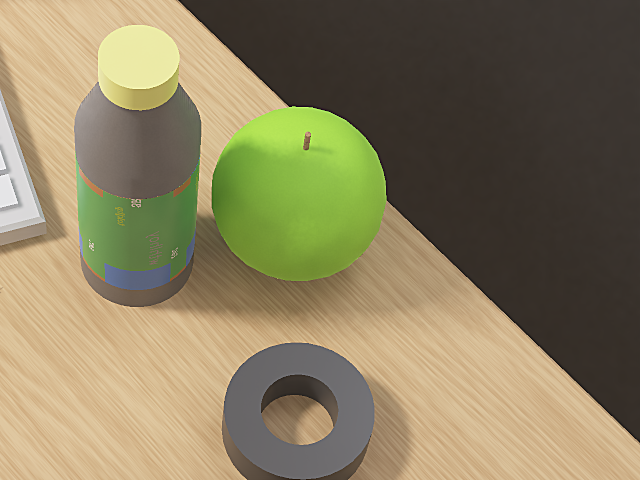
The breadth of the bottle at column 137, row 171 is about 4.8cm.
